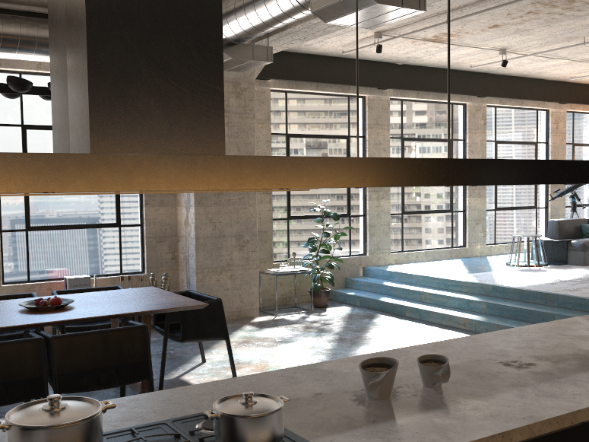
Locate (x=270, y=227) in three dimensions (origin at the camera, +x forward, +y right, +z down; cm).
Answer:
(981, -35, 10)

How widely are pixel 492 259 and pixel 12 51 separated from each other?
26.6ft

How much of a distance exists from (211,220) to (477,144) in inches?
223

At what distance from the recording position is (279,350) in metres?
7.12

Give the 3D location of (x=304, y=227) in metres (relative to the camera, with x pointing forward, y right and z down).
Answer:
(10.22, 0.15, 0.10)

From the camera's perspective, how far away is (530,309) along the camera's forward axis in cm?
768

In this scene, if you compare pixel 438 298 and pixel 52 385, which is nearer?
pixel 52 385

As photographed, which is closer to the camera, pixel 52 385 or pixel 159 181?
pixel 159 181

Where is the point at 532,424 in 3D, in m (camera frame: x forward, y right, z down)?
(2.13, 0.75, 0.64)

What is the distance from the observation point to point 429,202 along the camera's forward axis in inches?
456

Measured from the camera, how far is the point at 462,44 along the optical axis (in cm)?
943

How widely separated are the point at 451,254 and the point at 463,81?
2951 millimetres

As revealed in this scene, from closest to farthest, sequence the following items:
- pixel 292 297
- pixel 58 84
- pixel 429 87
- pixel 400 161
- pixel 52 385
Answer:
pixel 58 84 < pixel 400 161 < pixel 52 385 < pixel 292 297 < pixel 429 87

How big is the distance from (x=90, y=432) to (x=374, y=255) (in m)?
9.27

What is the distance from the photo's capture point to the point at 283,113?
9.95 m

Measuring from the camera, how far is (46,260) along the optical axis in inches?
322

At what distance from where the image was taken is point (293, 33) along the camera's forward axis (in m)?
7.05

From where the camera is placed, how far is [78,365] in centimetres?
456

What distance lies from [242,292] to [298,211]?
1.80 m

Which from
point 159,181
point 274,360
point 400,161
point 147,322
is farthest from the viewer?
point 274,360

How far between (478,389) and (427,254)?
30.0 ft

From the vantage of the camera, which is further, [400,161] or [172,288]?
[172,288]

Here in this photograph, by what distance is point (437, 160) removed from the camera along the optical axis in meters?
2.21
